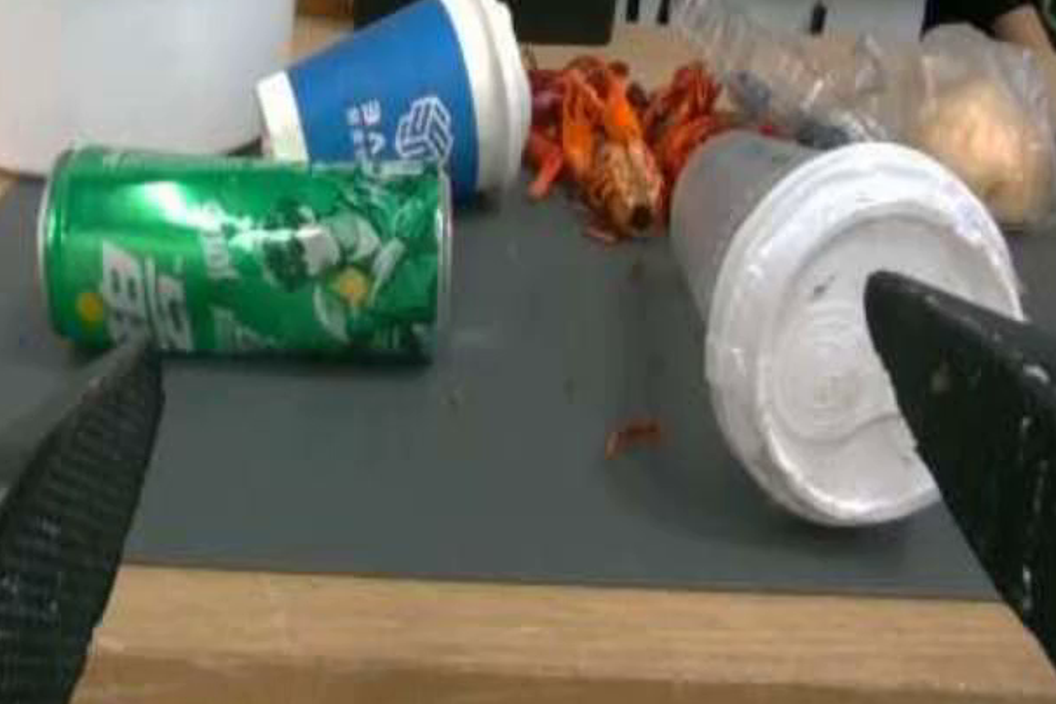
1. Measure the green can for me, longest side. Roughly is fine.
Approx. 14 cm.
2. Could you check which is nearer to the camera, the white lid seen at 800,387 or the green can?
The white lid.
